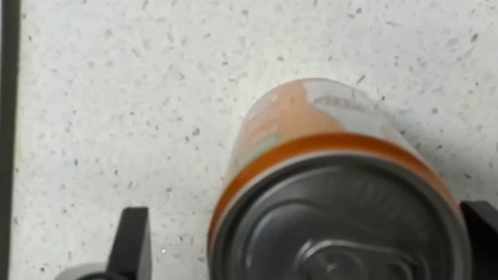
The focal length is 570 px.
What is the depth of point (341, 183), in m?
0.116
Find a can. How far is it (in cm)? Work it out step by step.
Position in the image: (340, 244)
Endpoints: (211, 221), (458, 206)
Size in pixels = sqrt((458 - 211)^2 + (221 - 206)^2) = 247 px
Real size: about 5.0 cm
Depth = focal length * real size / size in pixels = 570 * 5.0 / 247 = 11.5 cm
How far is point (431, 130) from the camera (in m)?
0.212
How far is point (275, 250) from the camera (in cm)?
12.1
